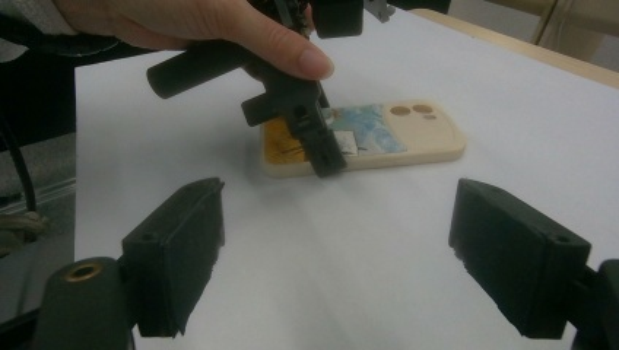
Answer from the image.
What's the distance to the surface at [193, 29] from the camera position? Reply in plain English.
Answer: Roughly 17 centimeters from the viewpoint.
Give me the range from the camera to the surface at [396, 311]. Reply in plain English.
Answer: Its depth is about 17 centimeters.
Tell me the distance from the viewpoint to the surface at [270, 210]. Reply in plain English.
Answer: Close to 22 centimeters.
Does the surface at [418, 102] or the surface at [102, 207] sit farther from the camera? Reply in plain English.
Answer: Farther: the surface at [418, 102]
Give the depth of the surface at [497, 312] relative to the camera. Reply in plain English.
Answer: 16 centimeters, roughly.
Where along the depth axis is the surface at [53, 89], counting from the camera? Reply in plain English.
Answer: I'd estimate 99 centimeters.
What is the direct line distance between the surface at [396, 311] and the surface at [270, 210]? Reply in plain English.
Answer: I'd say 10 centimeters.
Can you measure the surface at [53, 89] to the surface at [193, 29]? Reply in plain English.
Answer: My estimate is 112 centimeters.
